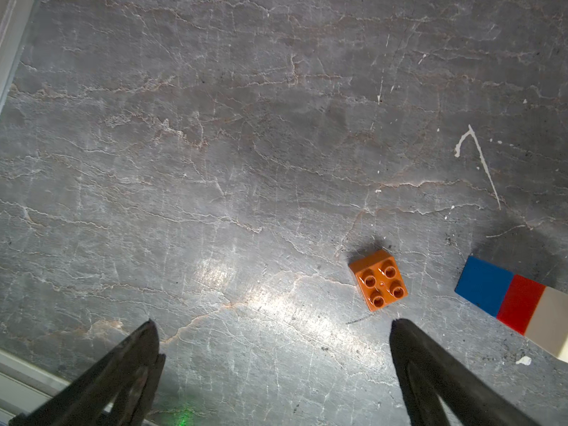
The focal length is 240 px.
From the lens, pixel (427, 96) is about 0.189 meters away.
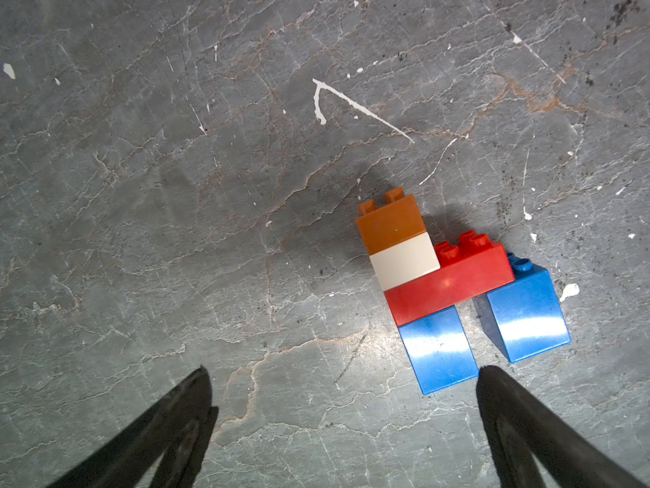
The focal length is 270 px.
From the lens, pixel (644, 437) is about 0.157 meters away.
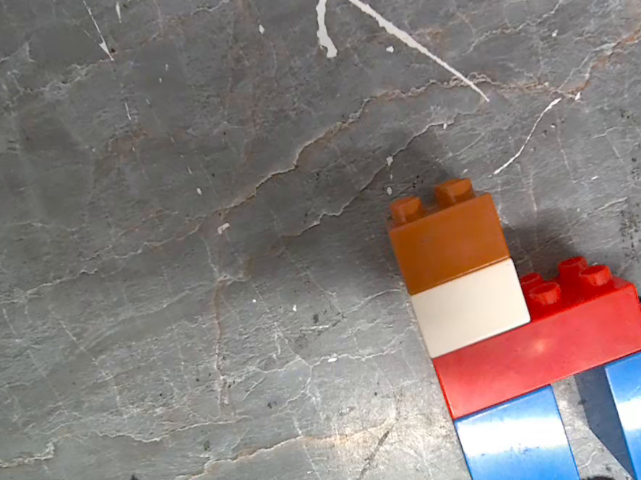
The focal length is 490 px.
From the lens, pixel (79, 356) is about 0.184 meters away.
